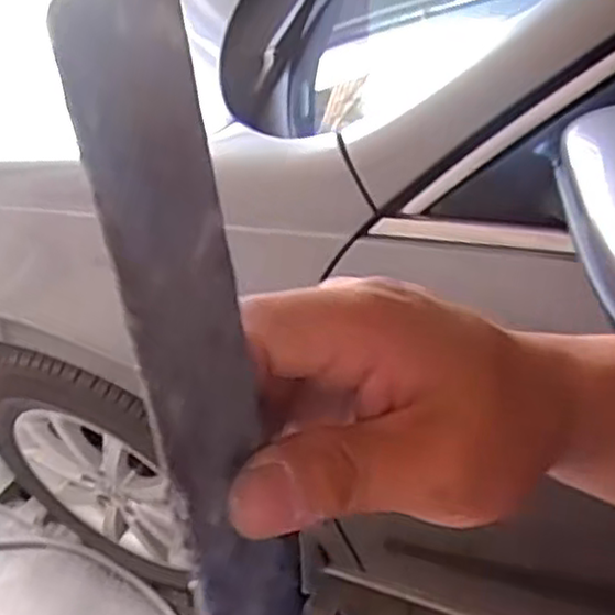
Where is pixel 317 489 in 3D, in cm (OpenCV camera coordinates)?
(0.2, 4.6, 20.0)

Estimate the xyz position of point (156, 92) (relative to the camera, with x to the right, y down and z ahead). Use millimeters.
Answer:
(-30, -42, 159)

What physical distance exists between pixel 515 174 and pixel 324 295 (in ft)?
1.82

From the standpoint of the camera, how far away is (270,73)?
1.01 metres

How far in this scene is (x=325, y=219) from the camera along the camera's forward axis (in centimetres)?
81.3

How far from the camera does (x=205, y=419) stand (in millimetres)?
187

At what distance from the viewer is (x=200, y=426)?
0.19m

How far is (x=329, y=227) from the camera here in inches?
32.04

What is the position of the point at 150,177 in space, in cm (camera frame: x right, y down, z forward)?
(-3.2, -2.6, 16.2)

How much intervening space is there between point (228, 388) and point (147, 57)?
77 millimetres

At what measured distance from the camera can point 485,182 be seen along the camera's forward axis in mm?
733

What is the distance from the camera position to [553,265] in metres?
0.74

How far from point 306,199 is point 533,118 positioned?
237 millimetres

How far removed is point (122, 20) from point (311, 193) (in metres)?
0.67

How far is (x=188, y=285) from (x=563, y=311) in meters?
0.67

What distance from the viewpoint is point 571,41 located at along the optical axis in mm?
756

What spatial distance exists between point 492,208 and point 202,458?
60.4 centimetres

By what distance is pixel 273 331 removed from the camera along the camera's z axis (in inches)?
7.76
